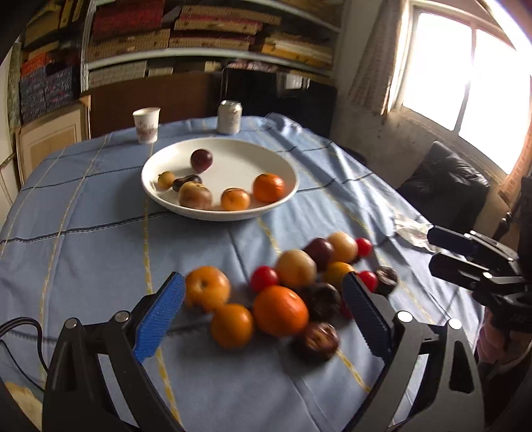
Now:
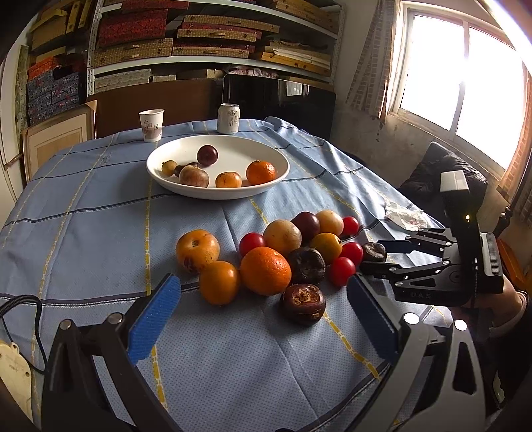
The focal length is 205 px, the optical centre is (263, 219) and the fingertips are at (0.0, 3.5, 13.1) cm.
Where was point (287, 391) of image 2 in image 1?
[302, 427]
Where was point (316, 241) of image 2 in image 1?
[330, 272]
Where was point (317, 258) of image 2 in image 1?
[332, 293]
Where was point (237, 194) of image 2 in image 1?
[244, 216]
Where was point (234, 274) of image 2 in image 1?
[248, 319]
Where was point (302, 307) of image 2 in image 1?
[318, 349]
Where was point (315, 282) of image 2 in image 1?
[329, 318]
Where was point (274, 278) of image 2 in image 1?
[290, 322]
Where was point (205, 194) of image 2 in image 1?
[209, 216]
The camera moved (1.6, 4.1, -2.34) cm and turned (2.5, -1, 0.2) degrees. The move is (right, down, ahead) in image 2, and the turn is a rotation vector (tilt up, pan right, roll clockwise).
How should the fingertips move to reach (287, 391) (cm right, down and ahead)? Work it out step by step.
In image 1: (302, 427)
Lens distortion: too large to triangulate
Depth by eye ~ 11.1 cm
Right of the camera ~ 1.8 cm
Down from the camera ~ 12.9 cm
From the fingertips = (right, down, depth) - fingertips = (1.8, 12.9, 11.1) - (0.0, 3.5, 13.1) = (1.8, 9.4, -2.0) cm
Between the fingers? no
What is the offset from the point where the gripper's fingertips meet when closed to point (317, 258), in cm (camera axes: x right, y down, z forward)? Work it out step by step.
In image 1: (332, 293)
Lens distortion: too large to triangulate
Depth by eye ~ 20.0 cm
Right of the camera ~ 5.5 cm
Down from the camera ~ 4.0 cm
From the fingertips = (right, down, depth) - fingertips = (5.5, 4.0, 20.0) - (0.0, 3.5, 13.1) = (5.5, 0.5, 6.9) cm
Between the fingers? no
